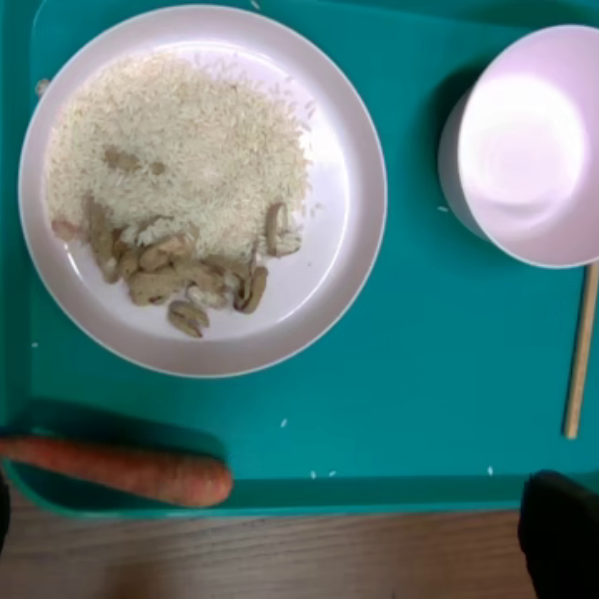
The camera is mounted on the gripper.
Which vertical rule-of-thirds line is the teal plastic tray located at 415,406 farther from: right or left?
A. right B. left
B
Relative to the teal plastic tray located at 415,406, is steering to the left a move away from or toward it?
A. toward B. away from
B
